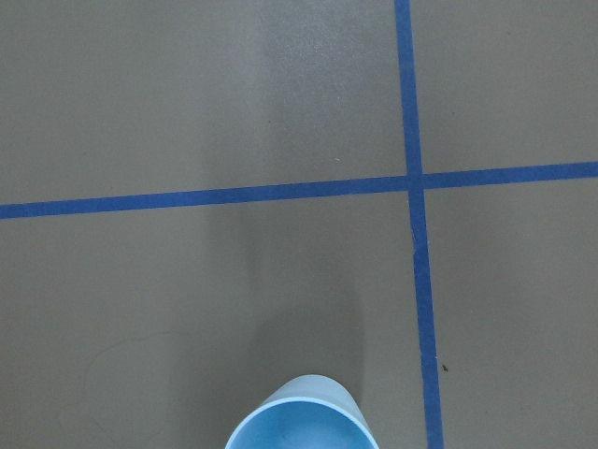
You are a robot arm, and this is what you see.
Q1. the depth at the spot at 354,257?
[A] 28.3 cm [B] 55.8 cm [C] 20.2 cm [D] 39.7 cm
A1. A

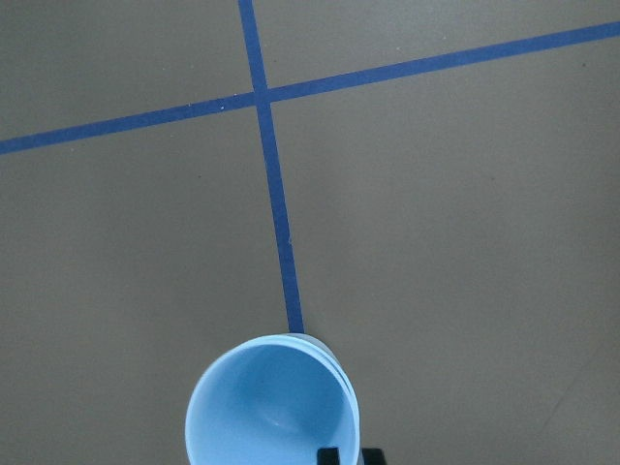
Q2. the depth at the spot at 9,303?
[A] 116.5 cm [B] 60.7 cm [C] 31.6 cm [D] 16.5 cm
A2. C

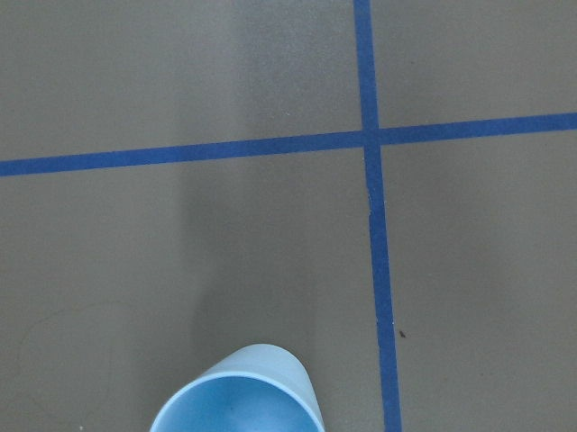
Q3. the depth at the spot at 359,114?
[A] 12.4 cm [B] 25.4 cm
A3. B

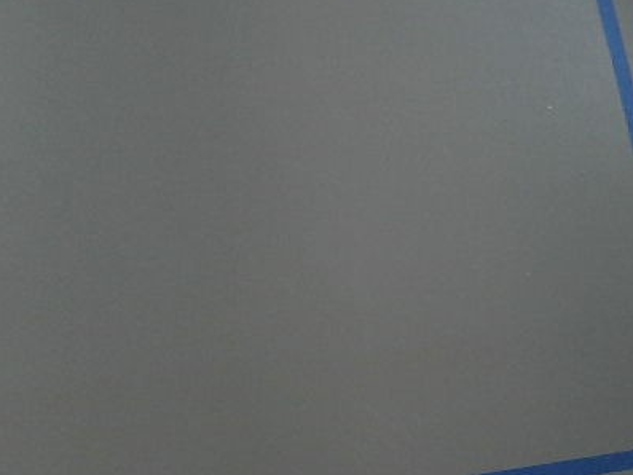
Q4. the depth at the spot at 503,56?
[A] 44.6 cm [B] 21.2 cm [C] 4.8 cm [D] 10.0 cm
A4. A

